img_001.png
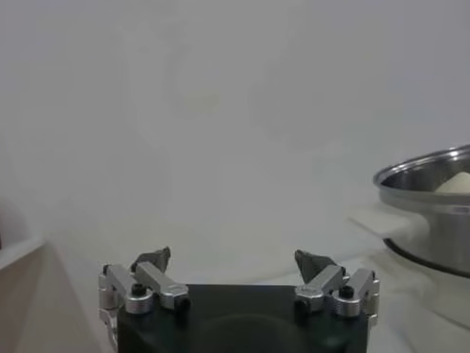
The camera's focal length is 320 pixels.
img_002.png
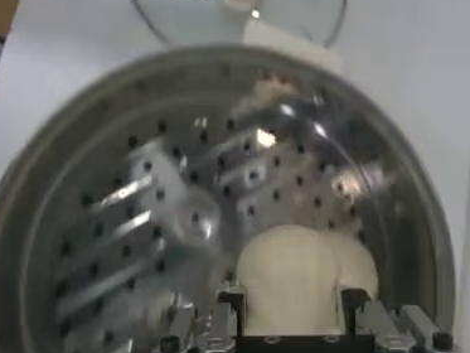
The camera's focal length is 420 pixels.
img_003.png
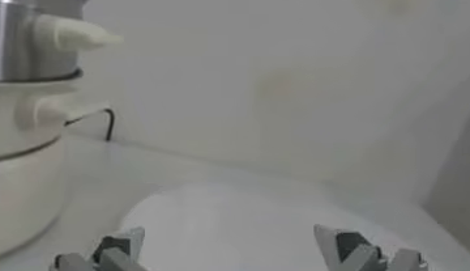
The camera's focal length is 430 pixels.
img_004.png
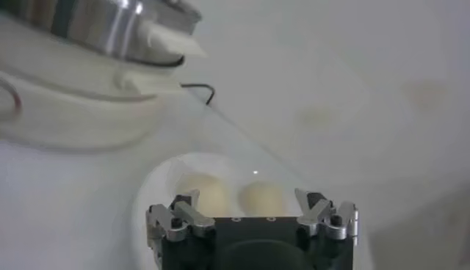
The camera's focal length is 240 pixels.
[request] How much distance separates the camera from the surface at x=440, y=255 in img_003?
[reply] about 53.6 cm
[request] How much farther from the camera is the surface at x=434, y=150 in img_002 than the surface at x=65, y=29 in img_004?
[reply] 32.7 cm
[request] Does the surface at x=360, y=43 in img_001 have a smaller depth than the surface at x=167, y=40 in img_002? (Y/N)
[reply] N
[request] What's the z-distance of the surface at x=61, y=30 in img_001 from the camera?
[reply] about 59.9 cm
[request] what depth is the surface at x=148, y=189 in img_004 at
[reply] about 32.2 cm
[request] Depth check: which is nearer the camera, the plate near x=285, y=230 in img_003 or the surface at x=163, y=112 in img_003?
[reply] the plate near x=285, y=230 in img_003
